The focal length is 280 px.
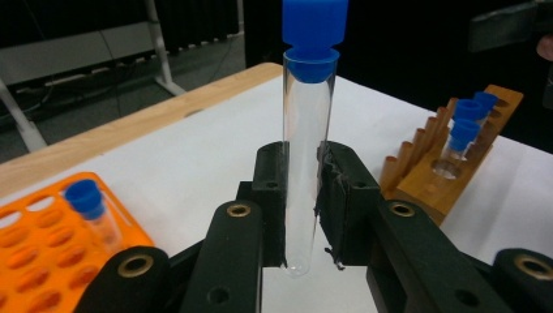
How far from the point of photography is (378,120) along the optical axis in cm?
42.4

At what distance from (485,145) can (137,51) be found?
5.862ft

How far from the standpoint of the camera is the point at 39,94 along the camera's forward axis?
5.413ft

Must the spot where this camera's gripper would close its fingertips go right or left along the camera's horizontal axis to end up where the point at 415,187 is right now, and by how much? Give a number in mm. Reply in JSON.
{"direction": "right", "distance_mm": 88}

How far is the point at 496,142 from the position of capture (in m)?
0.387

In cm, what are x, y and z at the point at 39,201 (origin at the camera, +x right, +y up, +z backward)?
(-19.4, -3.6, -23.0)

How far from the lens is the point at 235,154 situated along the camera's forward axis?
35.2 centimetres

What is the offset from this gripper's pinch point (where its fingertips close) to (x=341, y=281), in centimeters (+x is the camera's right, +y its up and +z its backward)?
(4.4, -9.5, -11.9)

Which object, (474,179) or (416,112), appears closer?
(474,179)

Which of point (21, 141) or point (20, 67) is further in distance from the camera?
point (21, 141)

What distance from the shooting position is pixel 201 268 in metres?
0.053

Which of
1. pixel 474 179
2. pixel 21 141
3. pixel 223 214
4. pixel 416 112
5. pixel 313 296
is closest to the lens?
pixel 223 214

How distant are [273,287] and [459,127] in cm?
18.3

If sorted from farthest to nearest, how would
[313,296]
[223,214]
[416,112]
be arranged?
[416,112], [313,296], [223,214]

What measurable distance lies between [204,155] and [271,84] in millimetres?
216

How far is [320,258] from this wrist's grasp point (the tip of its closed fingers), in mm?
160

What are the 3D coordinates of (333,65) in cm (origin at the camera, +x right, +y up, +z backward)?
(1.3, 2.1, -6.3)

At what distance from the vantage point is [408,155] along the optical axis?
263 mm

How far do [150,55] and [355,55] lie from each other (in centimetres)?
165.2

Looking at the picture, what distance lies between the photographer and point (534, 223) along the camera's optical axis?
0.934 ft

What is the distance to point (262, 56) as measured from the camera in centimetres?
147.2

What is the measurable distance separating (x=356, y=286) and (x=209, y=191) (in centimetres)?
17.1

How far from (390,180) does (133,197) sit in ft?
0.844

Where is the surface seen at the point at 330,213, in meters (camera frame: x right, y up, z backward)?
(0.016, -0.017, -0.086)

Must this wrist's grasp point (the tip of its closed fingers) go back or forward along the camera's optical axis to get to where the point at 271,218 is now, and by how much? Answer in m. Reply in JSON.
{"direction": "back", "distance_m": 0.035}

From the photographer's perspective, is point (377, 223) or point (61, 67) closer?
point (377, 223)

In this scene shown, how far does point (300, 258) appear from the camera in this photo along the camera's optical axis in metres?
0.103
